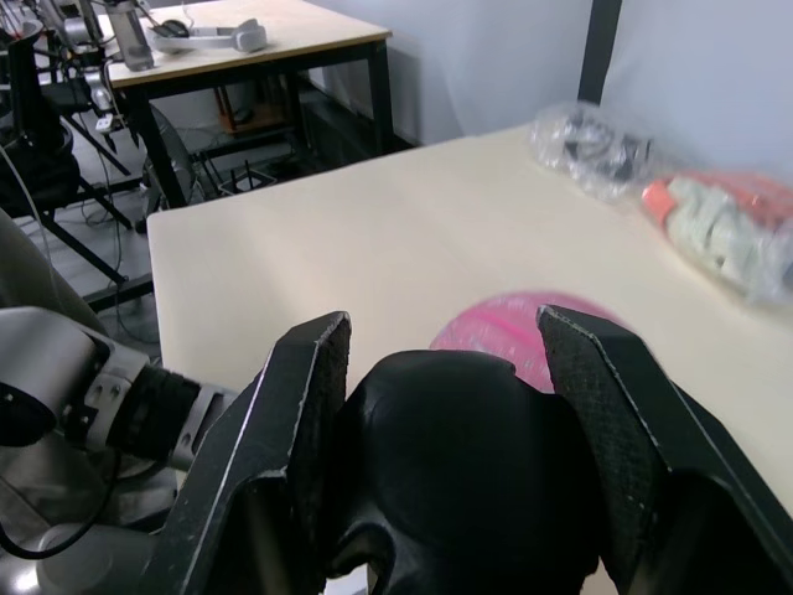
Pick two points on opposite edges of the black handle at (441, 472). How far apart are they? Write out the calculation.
Actual span ~ 3.8 cm
Edge pixels: (335, 472), (595, 472)
Span in the image = 595 - 335 = 260 px
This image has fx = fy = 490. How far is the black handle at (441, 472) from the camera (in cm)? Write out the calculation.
Distance = focal length * actual span / span in the image = 490 * 3.8 / 260 = 7.2 cm
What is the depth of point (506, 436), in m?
0.070
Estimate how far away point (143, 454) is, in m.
0.317
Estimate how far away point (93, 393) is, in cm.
31.5
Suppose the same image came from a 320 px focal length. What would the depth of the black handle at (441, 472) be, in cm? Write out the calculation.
Distance = focal length * actual span / span in the image = 320 * 3.8 / 260 = 4.7 cm
